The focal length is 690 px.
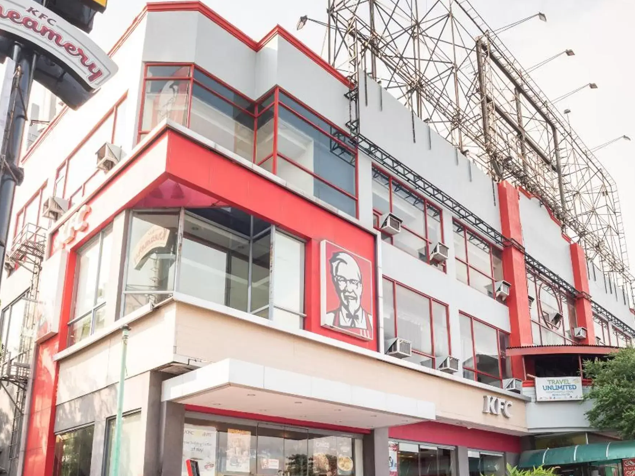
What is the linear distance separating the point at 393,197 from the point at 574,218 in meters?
18.6

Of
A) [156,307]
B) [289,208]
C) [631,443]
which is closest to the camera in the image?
[156,307]

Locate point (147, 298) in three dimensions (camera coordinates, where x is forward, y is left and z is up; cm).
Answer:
(1538, 369, -131)

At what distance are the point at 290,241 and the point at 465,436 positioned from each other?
33.0 ft

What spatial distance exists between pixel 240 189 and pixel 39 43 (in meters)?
5.32

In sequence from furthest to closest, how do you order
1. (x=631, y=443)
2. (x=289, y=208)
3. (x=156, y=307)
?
(x=631, y=443) → (x=289, y=208) → (x=156, y=307)

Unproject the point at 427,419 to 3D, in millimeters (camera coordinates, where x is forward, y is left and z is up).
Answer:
(16449, -2662, -4360)

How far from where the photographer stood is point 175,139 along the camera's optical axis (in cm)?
1513

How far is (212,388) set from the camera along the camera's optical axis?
40.9 ft

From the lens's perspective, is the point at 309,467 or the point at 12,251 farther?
the point at 12,251

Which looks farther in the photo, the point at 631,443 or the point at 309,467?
the point at 631,443

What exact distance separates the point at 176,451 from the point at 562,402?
16.3 meters

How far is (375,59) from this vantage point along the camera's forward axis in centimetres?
2476

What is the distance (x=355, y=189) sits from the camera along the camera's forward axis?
20.4 metres

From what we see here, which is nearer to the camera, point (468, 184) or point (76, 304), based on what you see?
point (76, 304)

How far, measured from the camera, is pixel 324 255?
17.6 meters

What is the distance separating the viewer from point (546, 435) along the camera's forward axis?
2521 cm

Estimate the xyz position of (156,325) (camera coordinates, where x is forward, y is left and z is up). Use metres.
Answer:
(13.96, 3.17, -1.73)

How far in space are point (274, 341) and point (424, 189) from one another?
408 inches

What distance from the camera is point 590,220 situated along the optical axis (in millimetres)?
42992

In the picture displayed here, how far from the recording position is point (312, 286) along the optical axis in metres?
17.2

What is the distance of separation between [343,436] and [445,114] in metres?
15.2

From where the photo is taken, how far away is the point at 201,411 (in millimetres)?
14365
